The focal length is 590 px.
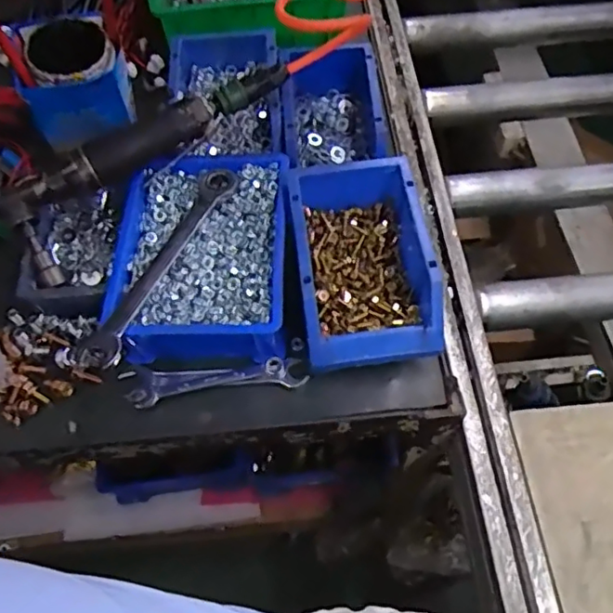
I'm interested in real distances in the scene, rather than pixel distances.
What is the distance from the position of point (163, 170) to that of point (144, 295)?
13.5cm

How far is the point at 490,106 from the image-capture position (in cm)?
71.4

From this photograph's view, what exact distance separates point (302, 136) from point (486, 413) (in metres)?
0.337

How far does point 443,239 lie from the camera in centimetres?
59.7

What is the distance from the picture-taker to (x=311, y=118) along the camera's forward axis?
0.644m

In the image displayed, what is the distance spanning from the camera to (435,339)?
0.490 metres

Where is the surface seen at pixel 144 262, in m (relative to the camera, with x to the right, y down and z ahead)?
(-0.141, -0.039, 0.523)

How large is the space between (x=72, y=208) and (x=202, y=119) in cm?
15.3

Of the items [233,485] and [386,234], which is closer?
[386,234]

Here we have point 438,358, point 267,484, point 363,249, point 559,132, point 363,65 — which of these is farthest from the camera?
point 559,132

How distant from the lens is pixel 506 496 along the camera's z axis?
46.8cm

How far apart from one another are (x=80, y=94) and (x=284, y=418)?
36.5 cm

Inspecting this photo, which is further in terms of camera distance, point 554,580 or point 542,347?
point 542,347

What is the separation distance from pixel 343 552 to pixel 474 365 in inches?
25.51

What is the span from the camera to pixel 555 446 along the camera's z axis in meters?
0.487

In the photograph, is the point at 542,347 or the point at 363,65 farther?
the point at 542,347

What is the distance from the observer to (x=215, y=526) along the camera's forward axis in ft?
2.791

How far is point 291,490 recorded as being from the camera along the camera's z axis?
0.805 m

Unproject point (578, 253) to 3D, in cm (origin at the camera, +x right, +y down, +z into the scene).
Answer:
(39.0, -7.7, 84.7)

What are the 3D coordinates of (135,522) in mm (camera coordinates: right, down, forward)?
(-243, 307, 849)

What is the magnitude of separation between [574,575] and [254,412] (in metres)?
0.273

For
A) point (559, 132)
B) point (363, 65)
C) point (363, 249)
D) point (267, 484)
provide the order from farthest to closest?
point (559, 132), point (267, 484), point (363, 65), point (363, 249)

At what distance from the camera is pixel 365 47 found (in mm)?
617
